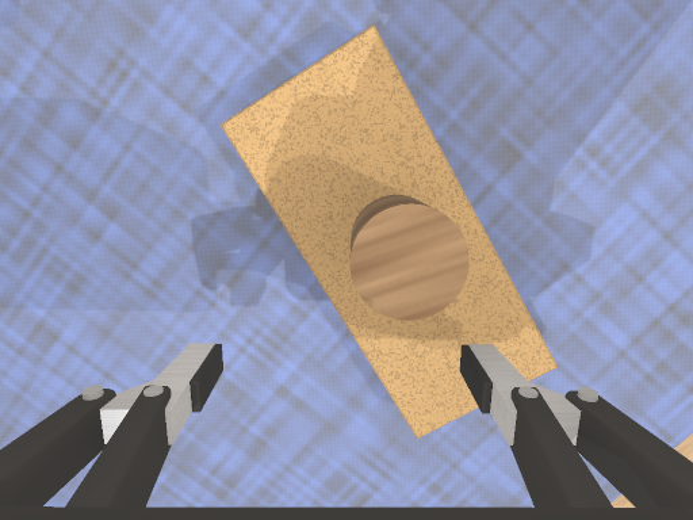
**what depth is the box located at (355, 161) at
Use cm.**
It's about 14.3 cm away.

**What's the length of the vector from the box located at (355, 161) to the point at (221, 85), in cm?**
Around 5.9 cm.

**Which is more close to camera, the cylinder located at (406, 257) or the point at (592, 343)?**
The closer one is the cylinder located at (406, 257).

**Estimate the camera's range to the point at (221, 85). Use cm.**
I'd say 15.8 cm.

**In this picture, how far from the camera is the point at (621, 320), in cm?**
About 17.4 cm from the camera.

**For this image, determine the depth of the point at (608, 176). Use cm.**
16.3 cm from the camera.

